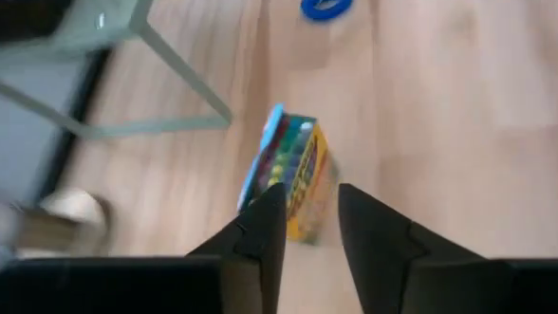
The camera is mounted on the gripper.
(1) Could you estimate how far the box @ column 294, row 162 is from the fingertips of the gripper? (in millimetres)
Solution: 68 mm
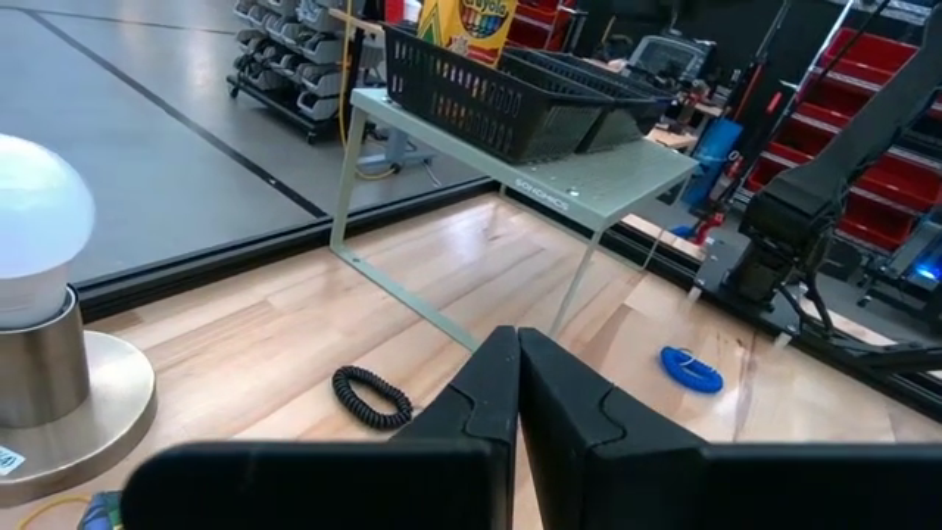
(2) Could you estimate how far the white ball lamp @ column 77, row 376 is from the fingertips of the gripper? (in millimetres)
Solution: 242 mm
